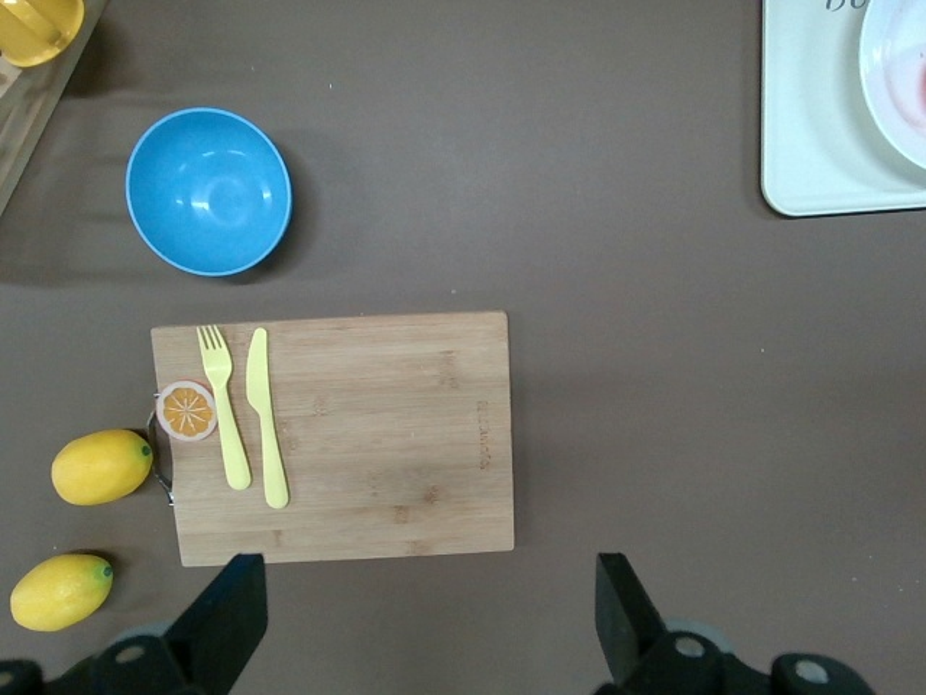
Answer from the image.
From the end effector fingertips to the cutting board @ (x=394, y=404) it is 37.2 centimetres.
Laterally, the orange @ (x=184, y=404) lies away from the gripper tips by 25.5 centimetres left.
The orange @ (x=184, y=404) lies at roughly 52.2 centimetres from the camera.
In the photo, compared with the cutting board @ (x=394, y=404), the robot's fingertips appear lower.
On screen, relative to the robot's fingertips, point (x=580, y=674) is lower.
